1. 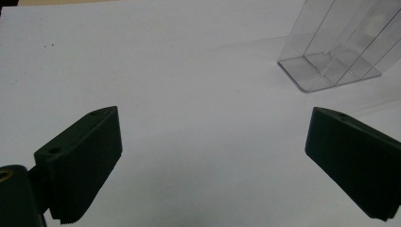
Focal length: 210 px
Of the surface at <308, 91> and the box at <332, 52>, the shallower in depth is the box at <332, 52>.
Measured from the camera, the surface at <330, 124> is 9cm away.
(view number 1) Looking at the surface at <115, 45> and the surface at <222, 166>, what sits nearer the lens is the surface at <222, 166>.
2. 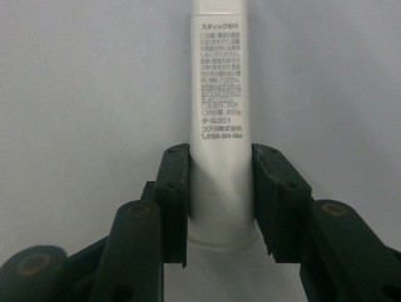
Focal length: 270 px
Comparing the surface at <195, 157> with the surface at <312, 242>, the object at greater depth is the surface at <195, 157>.
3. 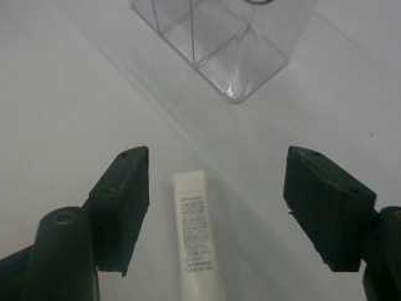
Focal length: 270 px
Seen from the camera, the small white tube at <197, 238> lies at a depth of 15cm.
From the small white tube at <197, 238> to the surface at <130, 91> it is 11cm.
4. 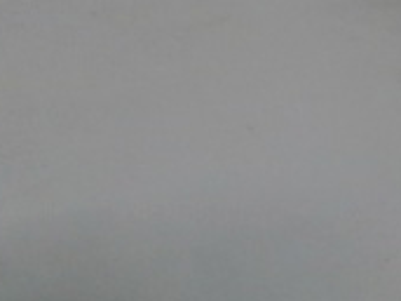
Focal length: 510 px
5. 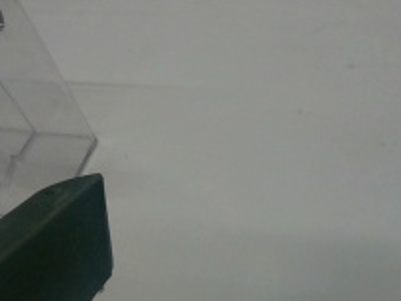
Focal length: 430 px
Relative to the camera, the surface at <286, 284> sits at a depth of 18cm.
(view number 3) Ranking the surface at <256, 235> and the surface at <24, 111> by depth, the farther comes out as the surface at <24, 111>.
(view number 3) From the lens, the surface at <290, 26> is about 17cm away.
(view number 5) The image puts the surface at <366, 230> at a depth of 19cm.
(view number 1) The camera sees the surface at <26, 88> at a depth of 20cm.
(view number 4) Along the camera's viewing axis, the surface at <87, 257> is 18cm out.
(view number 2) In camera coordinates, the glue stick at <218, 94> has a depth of 9cm.
